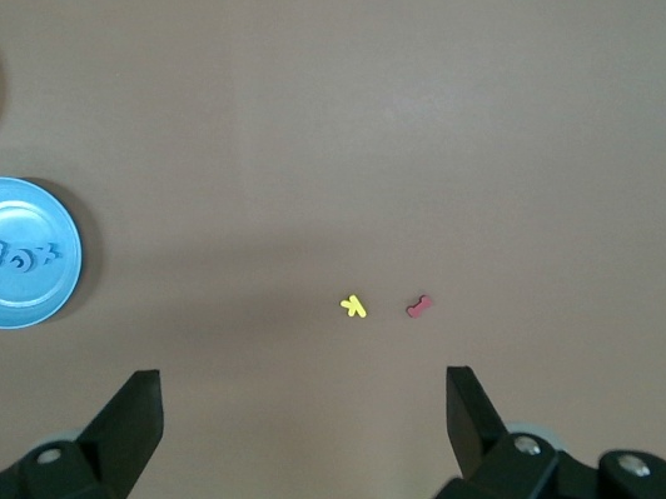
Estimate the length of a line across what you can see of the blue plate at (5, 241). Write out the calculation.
True size ≈ 19.5 cm
Edges: (6, 178), (6, 328)
Apparent size = 328 - 178 = 150 px
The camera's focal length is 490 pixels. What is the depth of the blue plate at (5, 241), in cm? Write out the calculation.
Distance = focal length * true size / apparent size = 490 * 19.5 / 150 = 63.7 cm
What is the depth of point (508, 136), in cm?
62.9
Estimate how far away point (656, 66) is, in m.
0.621
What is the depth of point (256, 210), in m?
0.637
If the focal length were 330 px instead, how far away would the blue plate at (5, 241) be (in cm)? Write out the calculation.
Distance = focal length * true size / apparent size = 330 * 19.5 / 150 = 42.9 cm
